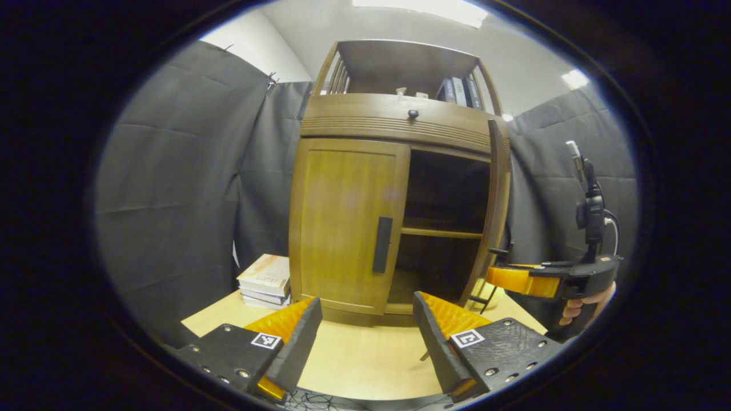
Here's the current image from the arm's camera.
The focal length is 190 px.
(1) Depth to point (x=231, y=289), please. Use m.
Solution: 0.756
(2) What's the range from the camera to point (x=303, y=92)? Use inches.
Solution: 33.8
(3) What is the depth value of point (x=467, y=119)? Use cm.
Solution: 37.3
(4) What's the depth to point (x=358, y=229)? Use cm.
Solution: 43.3
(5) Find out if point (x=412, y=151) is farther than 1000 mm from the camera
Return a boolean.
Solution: false
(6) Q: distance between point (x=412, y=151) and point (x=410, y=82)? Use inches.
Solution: 19.8
